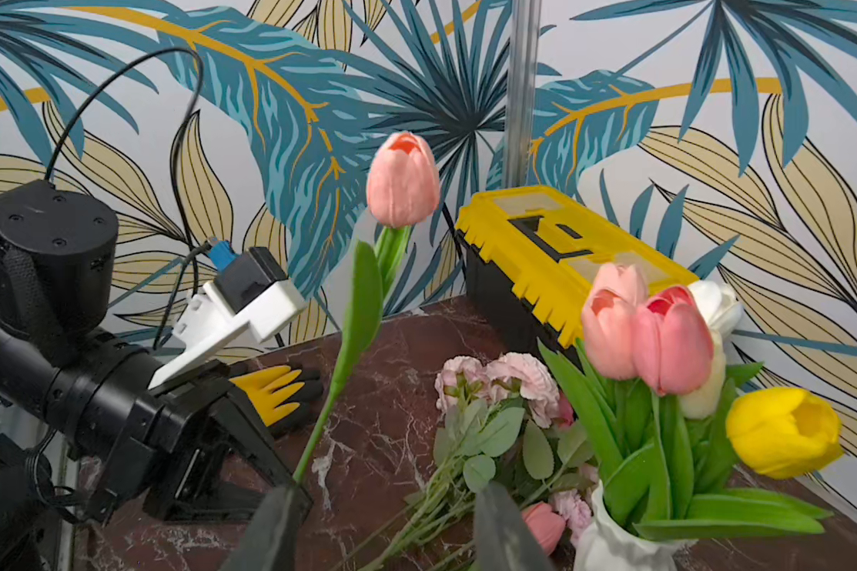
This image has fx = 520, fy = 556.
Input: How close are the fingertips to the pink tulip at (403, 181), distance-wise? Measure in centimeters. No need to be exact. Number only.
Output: 14
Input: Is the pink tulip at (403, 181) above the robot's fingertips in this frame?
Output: yes
